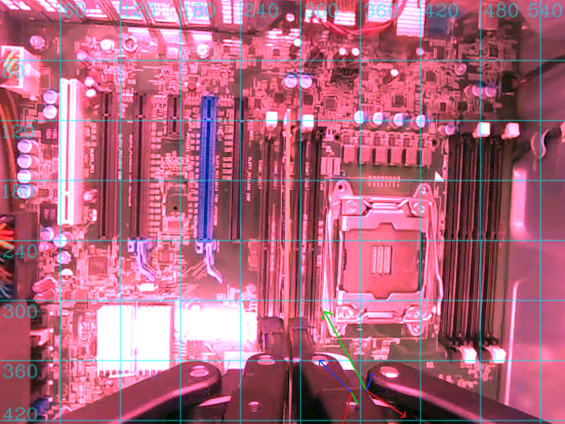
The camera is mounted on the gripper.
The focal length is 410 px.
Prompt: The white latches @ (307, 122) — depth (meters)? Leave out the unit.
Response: 0.244

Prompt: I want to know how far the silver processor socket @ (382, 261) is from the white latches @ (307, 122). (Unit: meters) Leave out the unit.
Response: 0.105

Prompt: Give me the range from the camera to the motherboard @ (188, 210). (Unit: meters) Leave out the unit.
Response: 0.257

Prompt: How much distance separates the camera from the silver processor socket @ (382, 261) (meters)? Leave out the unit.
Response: 0.273

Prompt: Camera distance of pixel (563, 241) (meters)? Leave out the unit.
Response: 0.247

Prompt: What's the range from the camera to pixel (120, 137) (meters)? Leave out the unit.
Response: 0.249

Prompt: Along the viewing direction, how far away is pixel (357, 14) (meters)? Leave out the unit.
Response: 0.249

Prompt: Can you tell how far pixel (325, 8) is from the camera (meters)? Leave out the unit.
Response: 0.245

